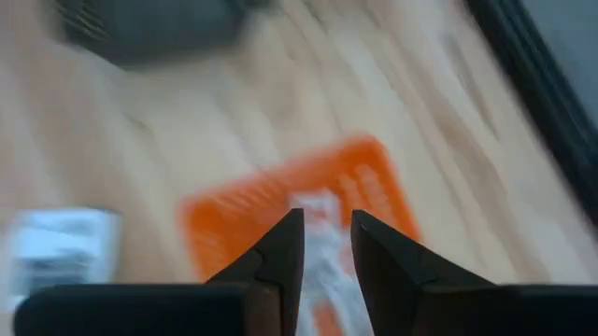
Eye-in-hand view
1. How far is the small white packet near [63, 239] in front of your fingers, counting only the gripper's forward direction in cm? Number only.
5.2
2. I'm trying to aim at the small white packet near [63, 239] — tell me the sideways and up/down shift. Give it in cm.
14.7 left; 4.3 down
